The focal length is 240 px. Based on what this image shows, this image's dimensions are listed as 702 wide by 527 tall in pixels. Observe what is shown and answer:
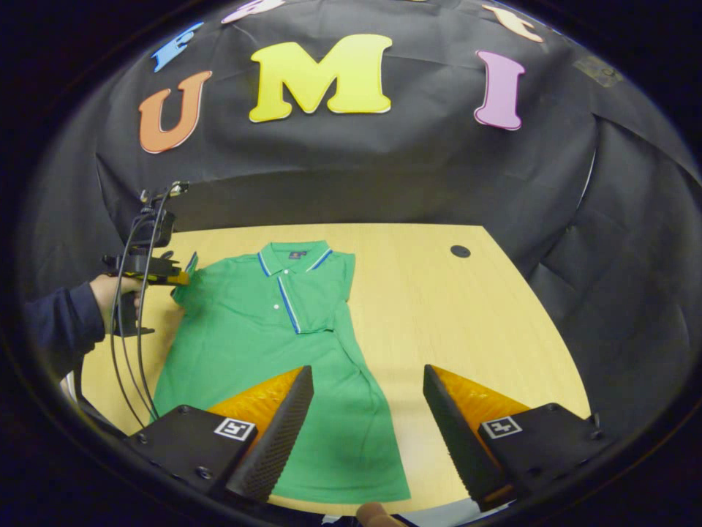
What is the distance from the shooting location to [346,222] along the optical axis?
679mm

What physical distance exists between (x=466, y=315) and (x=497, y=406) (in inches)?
13.44

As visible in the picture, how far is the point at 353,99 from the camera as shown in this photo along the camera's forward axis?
0.429 m

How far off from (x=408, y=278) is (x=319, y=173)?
370 mm

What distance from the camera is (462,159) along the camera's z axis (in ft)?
1.697

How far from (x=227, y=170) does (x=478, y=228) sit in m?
0.774

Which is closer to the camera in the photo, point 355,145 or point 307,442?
point 307,442

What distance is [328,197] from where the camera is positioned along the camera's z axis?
24.21 inches

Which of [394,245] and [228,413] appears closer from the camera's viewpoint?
[228,413]

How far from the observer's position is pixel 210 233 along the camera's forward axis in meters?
0.662

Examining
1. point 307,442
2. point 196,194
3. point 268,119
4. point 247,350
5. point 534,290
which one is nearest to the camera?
point 307,442

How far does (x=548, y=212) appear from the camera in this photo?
56.0cm

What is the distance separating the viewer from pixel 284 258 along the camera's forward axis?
54.6 cm

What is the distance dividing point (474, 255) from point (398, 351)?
36.8cm

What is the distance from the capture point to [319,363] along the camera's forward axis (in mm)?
314

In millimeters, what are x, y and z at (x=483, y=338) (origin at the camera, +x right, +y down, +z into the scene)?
(224, 145, 335)

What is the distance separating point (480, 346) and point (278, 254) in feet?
1.609

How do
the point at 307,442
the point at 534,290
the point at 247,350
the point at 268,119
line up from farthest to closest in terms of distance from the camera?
the point at 534,290 > the point at 268,119 > the point at 247,350 > the point at 307,442

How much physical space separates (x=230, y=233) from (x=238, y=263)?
0.193 m

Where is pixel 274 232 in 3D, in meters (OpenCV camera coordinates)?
(-0.222, -0.102, 0.652)

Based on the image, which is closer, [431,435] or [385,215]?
[431,435]

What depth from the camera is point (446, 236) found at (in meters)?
0.618

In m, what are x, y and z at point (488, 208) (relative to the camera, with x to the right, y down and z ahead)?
(0.419, -0.195, 0.618)
